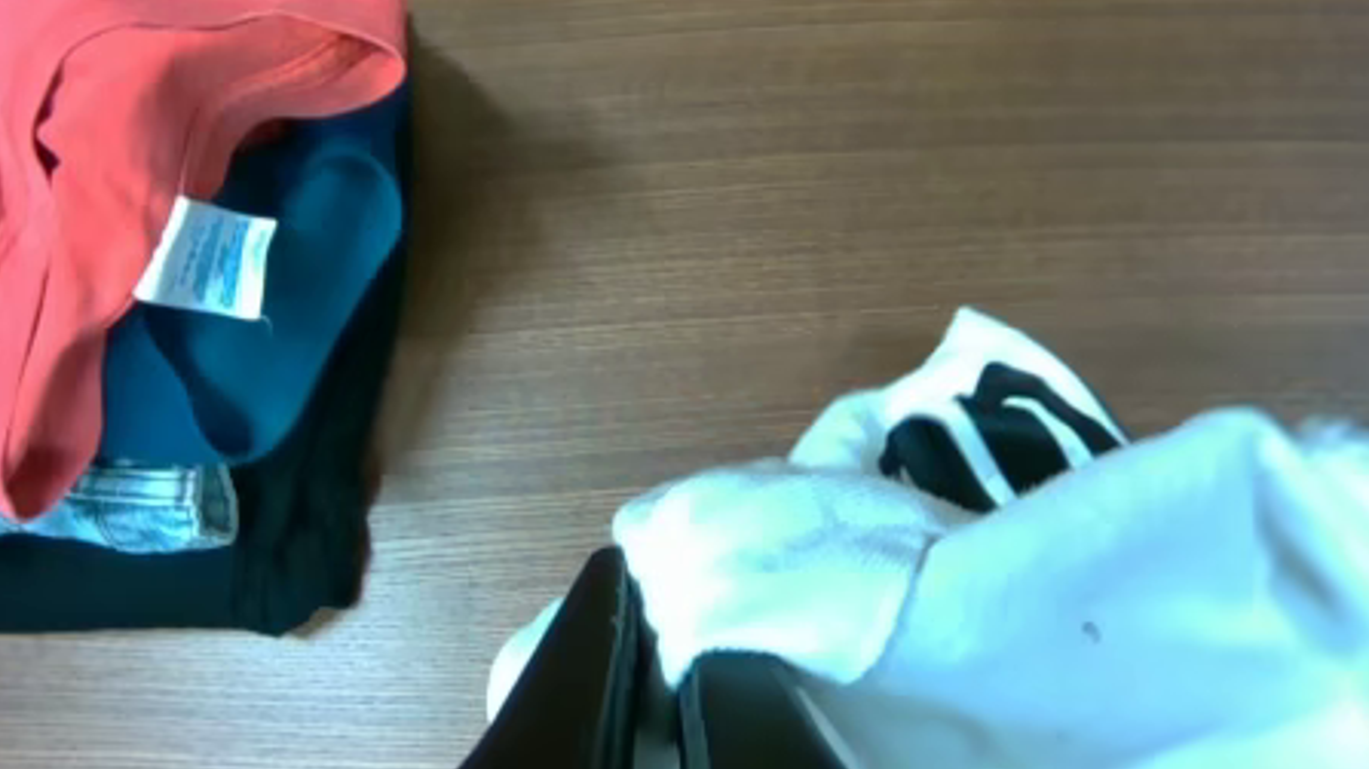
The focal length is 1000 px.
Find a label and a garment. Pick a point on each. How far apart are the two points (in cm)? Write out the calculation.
Label: pixel (206, 268), depth ≈ 31.6 cm
Garment: pixel (1, 75), depth ≈ 31.1 cm
Offset across the image ≈ 8.8 cm
Depth offset = 31.6 − 31.1 = 0.5 cm
Straight-line distance = √(offset across the image² + depth offset²) = √(8.8² + 0.5²) = 8.8 cm
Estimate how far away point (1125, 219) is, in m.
0.420
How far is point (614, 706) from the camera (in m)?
0.066
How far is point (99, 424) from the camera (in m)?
0.325
